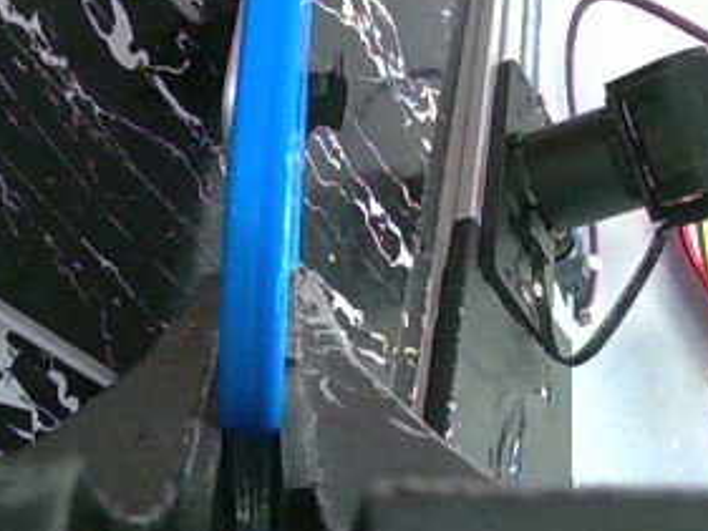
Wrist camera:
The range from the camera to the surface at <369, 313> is 41.5 cm.
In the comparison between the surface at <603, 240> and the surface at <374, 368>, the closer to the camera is the surface at <374, 368>.
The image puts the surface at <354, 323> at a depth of 40.1 cm.
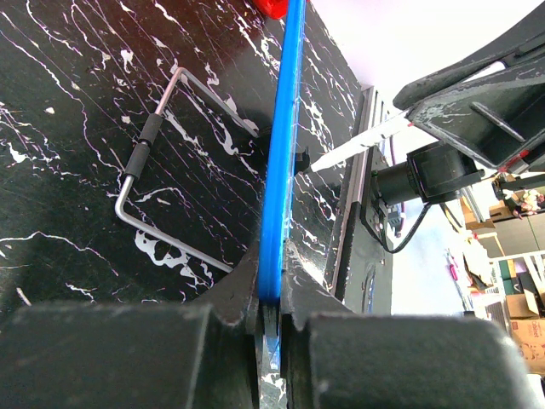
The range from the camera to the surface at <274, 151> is 10.1 cm.
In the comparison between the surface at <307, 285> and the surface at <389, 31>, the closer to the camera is the surface at <307, 285>.
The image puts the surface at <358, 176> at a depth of 51.3 cm.
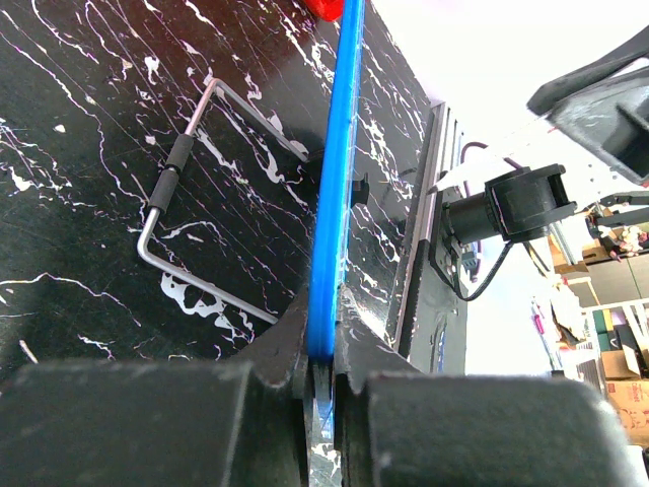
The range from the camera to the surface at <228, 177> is 28.0 cm.
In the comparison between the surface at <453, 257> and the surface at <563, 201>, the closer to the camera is the surface at <563, 201>.
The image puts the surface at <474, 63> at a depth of 68.4 cm.
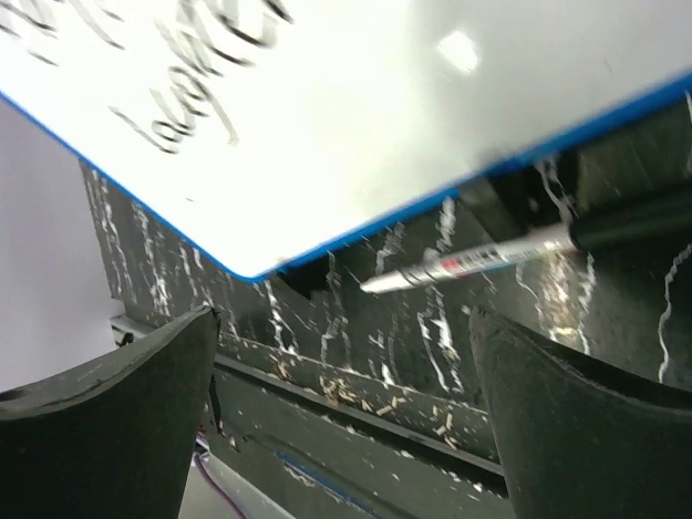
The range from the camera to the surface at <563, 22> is 11.6 cm.
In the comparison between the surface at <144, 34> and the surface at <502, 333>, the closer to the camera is the surface at <502, 333>.
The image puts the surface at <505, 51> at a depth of 12.8 cm.
